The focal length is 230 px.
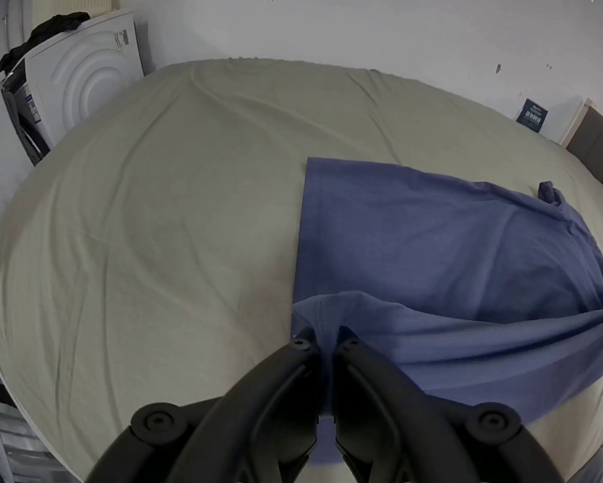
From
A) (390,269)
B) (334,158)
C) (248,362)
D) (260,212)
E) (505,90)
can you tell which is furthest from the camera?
(505,90)

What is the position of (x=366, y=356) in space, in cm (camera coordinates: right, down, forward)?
(2.4, 4.5, 8.0)

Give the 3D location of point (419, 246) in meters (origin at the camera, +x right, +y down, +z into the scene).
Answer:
(0.124, 0.007, 0.221)

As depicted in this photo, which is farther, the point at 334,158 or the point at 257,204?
the point at 334,158

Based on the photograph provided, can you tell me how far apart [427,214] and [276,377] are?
249mm

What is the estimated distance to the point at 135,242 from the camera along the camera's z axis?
217 millimetres

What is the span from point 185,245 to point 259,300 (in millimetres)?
97

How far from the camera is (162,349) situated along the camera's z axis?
16.2 cm

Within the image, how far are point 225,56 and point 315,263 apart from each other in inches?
41.48

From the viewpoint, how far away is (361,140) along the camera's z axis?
32.7 cm

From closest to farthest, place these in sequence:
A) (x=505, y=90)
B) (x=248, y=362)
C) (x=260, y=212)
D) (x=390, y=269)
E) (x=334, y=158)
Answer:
(x=248, y=362) → (x=390, y=269) → (x=260, y=212) → (x=334, y=158) → (x=505, y=90)

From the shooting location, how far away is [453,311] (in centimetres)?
17.9

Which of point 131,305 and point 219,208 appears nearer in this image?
point 131,305

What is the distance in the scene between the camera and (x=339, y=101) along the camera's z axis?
417 millimetres

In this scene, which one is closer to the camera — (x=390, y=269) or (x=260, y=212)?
(x=390, y=269)

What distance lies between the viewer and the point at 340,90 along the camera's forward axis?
1.511 ft

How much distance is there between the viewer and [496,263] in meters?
0.204

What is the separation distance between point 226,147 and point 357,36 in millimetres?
785

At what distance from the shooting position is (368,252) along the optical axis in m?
0.217

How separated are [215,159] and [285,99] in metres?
0.231

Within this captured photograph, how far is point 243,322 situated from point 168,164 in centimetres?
25.1

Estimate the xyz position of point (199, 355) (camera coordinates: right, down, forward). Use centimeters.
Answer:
(-8.4, 9.3, 16.3)

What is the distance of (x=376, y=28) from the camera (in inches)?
22.82
